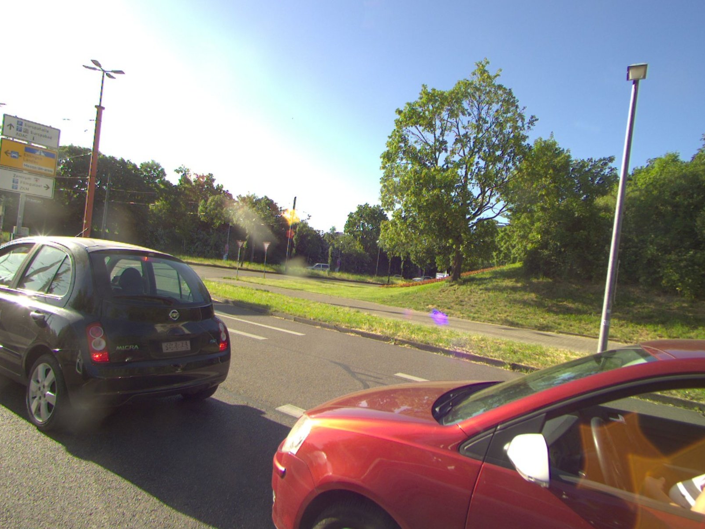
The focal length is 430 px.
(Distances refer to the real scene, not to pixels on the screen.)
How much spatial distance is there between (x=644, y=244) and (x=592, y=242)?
1.95m

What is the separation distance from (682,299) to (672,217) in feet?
13.4

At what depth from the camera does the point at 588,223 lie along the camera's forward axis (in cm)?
2028

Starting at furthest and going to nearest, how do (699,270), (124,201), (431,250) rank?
(124,201)
(431,250)
(699,270)

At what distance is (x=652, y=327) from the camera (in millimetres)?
15097

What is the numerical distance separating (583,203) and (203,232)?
6541 cm

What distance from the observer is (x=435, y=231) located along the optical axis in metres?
20.5

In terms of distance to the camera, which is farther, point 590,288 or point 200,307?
point 590,288

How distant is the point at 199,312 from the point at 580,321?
15.9m

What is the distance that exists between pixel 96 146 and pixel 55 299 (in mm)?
30723

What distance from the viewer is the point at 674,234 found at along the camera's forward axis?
18.4 metres

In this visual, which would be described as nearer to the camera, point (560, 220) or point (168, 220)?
point (560, 220)

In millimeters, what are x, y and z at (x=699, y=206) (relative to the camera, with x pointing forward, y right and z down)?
(19576, 15405, -2478)

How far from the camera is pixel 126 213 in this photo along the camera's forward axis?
211ft

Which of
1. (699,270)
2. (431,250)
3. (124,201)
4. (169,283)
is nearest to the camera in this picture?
(169,283)

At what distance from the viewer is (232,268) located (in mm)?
45597

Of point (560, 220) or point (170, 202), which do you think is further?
point (170, 202)

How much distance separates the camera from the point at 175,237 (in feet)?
238

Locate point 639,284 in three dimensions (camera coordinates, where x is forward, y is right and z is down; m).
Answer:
(18.57, 12.13, 0.82)

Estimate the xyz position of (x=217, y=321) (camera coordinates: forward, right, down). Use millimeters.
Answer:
(4399, -1376, 557)

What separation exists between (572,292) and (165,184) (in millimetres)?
70492

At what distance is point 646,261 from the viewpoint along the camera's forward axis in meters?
18.2

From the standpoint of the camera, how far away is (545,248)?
22.1 meters
